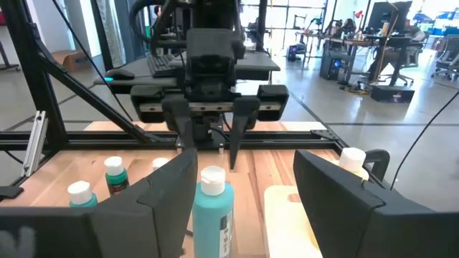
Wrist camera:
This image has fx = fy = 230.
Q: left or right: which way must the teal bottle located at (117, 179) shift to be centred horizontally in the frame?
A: Right.
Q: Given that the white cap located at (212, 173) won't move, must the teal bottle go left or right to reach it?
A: Right.
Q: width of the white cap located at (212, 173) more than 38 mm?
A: No.
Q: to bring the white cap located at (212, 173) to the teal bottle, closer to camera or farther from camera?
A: Farther.
